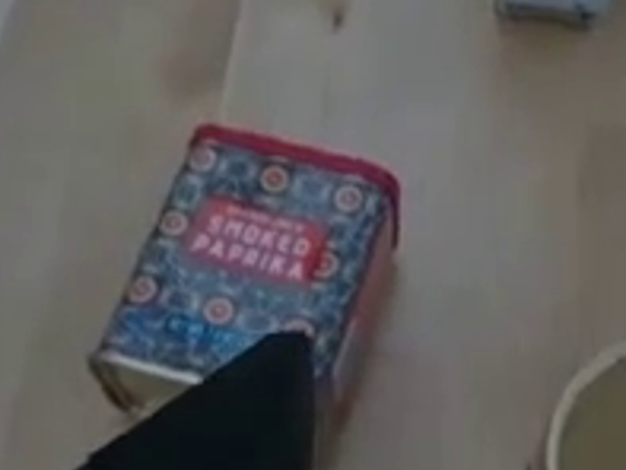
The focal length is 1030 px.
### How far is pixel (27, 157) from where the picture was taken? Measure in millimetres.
Pixel (27, 157) appears at a camera distance of 368 mm.

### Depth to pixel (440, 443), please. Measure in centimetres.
From the viewpoint of this photo, pixel (440, 443) is 31.0 cm away.

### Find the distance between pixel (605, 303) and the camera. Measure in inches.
The distance between the lens and pixel (605, 303) is 13.0 in.

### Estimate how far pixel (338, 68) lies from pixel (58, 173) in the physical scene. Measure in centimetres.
Measured point to point, pixel (58, 173) and pixel (338, 68) are 10.6 cm apart.

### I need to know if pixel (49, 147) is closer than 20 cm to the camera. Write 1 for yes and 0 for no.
0

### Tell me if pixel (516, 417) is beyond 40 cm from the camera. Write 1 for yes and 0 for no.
0

